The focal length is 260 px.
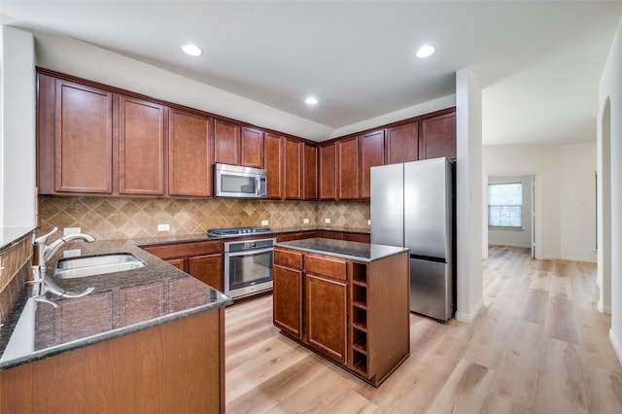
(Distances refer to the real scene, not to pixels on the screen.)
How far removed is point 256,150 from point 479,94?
298 cm

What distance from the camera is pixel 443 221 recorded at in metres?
2.79

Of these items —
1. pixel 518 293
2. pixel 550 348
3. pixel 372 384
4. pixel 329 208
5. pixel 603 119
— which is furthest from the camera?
pixel 329 208

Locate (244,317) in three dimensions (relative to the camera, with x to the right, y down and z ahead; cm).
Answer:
(-75, 123, 294)

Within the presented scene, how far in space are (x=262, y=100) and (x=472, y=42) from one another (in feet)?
7.98

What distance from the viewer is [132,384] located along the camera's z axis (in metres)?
0.81

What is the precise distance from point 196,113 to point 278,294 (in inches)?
95.6

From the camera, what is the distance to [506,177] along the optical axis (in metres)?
8.05

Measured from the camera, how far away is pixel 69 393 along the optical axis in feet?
2.33

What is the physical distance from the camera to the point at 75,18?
2.00m

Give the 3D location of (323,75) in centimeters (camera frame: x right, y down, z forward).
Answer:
(13, -145, 289)

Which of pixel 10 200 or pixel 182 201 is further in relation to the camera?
pixel 182 201

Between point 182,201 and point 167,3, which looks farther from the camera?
point 182,201

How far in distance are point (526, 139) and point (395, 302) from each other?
233 inches

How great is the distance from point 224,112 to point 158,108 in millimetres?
773

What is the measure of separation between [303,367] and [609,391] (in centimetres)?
209

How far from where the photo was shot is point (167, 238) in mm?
3068

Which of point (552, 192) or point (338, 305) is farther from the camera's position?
point (552, 192)

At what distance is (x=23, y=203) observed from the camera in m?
2.06

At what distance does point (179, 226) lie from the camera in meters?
3.41

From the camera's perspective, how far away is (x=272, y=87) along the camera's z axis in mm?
3191

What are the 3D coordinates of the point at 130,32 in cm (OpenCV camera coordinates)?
(-148, -144, 216)

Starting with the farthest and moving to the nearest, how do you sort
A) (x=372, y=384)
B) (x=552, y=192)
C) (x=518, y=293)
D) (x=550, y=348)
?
(x=552, y=192)
(x=518, y=293)
(x=550, y=348)
(x=372, y=384)
